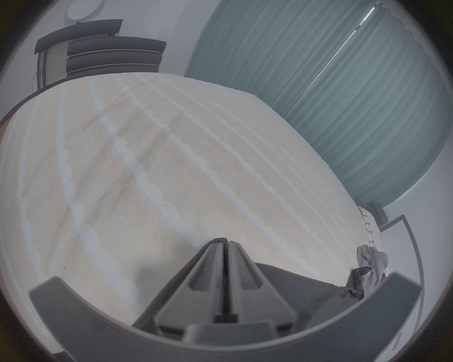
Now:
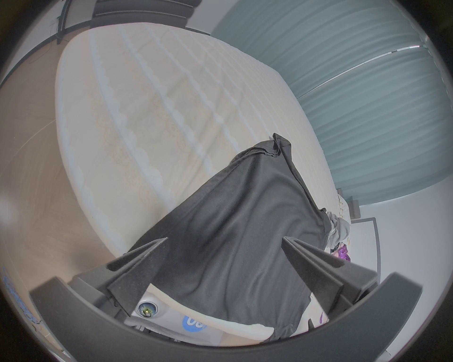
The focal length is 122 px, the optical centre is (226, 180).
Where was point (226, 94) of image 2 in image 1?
[117, 149]
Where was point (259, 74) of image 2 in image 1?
[221, 98]
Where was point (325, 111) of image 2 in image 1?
[317, 119]
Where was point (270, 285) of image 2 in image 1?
out of view
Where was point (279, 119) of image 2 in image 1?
[256, 151]
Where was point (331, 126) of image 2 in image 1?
[328, 133]
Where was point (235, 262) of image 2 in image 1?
out of view
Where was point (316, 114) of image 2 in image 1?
[307, 126]
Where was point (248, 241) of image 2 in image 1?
out of view
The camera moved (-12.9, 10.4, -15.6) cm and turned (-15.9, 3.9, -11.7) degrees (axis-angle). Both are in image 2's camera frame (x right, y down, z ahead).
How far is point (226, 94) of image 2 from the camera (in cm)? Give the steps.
Match in image 1: (117, 149)
Lens distortion: too large to triangulate
Depth ≈ 24.6 cm
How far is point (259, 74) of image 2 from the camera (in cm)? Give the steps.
Match in image 1: (221, 98)
Lens distortion: too large to triangulate
Depth ≈ 46.7 cm
